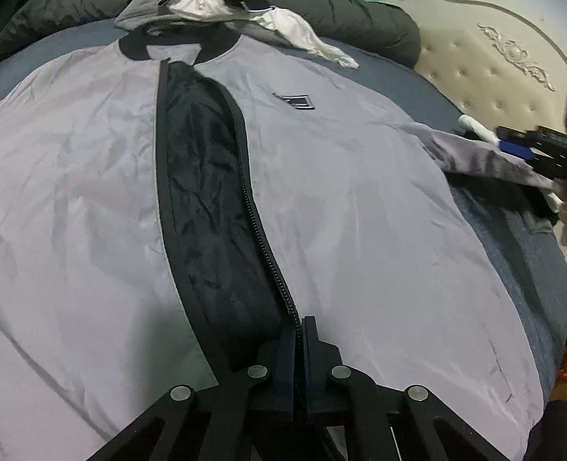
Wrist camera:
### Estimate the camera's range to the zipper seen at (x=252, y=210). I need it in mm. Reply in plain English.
The zipper seen at (x=252, y=210) lies at roughly 134 millimeters from the camera.

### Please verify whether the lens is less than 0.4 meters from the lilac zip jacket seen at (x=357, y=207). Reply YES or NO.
YES

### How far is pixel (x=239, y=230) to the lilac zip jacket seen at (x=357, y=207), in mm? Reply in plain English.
The straight-line distance between pixel (x=239, y=230) and the lilac zip jacket seen at (x=357, y=207) is 83 millimeters.

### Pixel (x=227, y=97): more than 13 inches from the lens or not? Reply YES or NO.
NO

